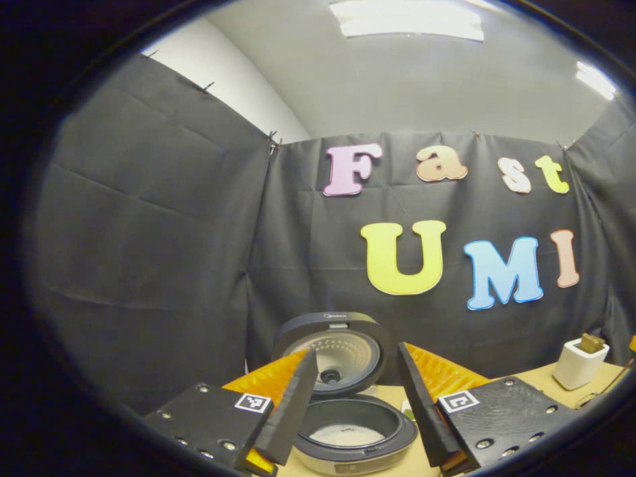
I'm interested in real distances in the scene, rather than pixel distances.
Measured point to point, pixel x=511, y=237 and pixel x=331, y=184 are 891 mm apart.
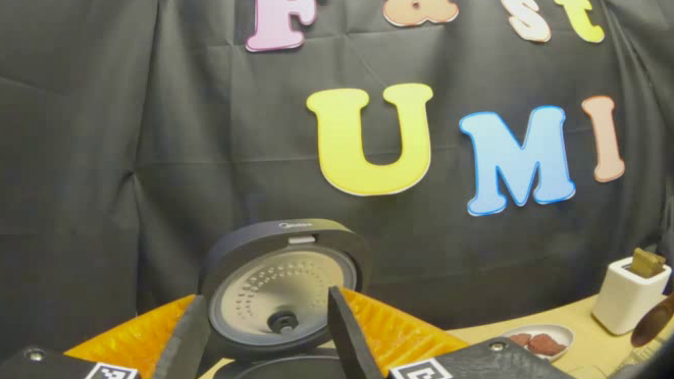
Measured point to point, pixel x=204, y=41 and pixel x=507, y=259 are 1221 mm apart.
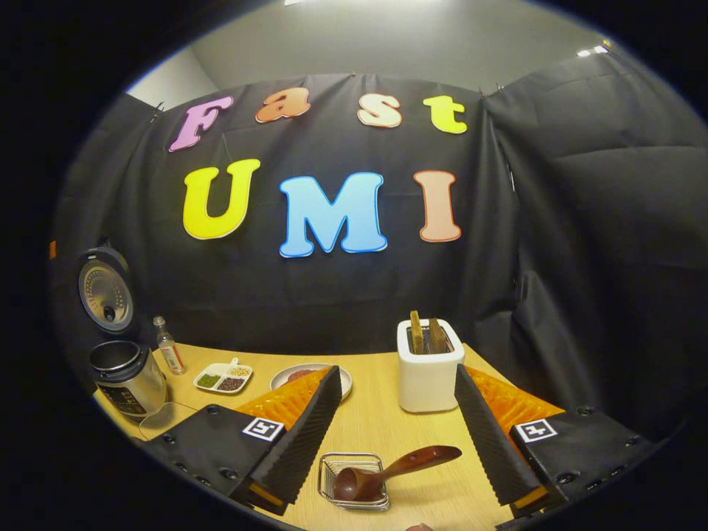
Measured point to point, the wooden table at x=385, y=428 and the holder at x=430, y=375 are 156 mm apart.
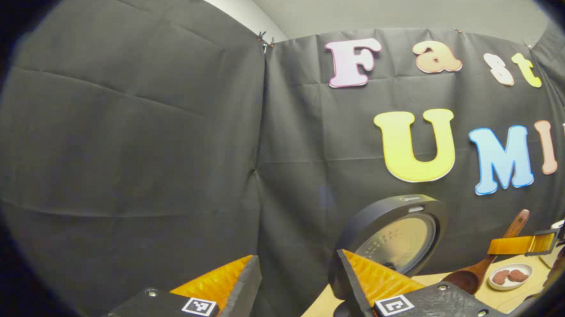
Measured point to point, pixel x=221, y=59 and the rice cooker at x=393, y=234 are 992 mm apart.
